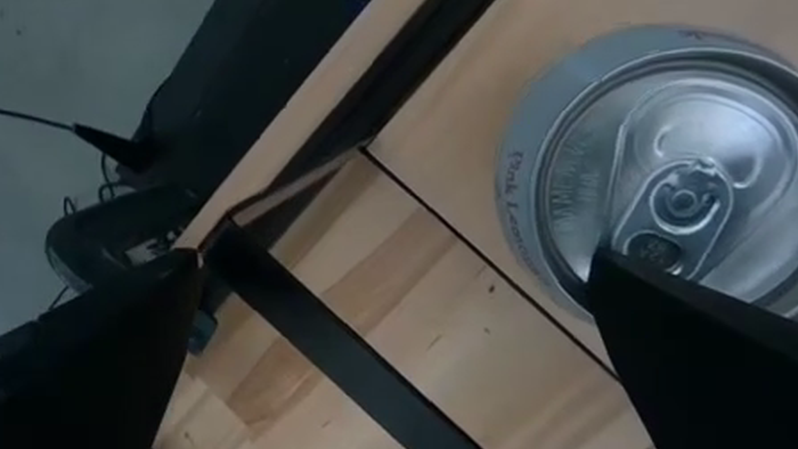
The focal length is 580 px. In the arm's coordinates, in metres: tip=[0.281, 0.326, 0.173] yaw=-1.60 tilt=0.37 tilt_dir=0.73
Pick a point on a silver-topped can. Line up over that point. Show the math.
Silver-topped can: at (679, 157)
Where the gripper would land: (457, 204)
Gap right in the picture ≈ 0.049 m
Gap up in the picture ≈ 0.023 m
Picture right, in the arm's axes = (cos(yaw), sin(yaw)) = (cos(-1.60), sin(-1.60)) = (-0.029, -1.000)
Picture up, in the arm's axes = (-sin(yaw), cos(yaw)) = (1.000, -0.029)
Move = gap right × picture right + gap up × picture up = 0.049 × (-0.029, -1.000) + 0.023 × (1.000, -0.029) = (0.022, -0.050) m
Goal = tip + move = (0.281, 0.326) + (0.022, -0.050) = (0.303, 0.276) m
Distance to move = √(0.022² + (-0.050)²) = 0.055 m
Lined up before moving (within 0.02 m)? 0.055 ≥ 0.02, so no
